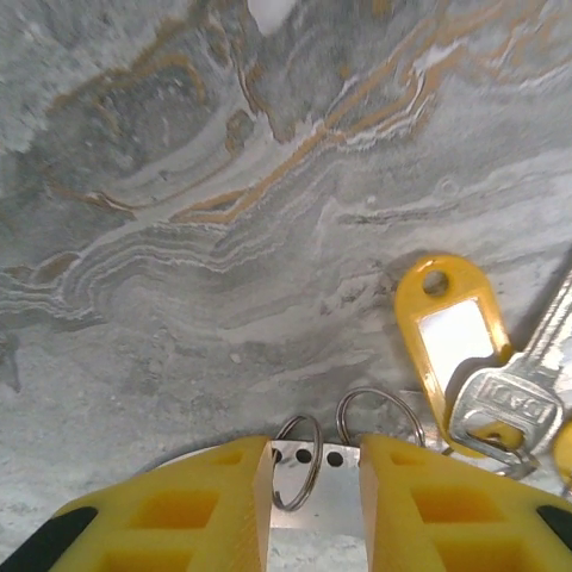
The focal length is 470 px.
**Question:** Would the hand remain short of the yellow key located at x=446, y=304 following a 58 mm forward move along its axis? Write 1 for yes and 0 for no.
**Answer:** 0

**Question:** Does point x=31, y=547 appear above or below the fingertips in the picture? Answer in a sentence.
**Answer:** In the picture, point x=31, y=547 is below the fingertips.

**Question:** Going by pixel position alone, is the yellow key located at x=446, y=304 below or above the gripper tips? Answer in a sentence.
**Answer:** The yellow key located at x=446, y=304 appears above the gripper tips in the image.

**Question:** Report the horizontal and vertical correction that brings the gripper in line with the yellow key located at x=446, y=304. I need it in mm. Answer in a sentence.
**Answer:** The planar move that aligns the end effector with the yellow key located at x=446, y=304 is 30 mm right and 23 mm up.

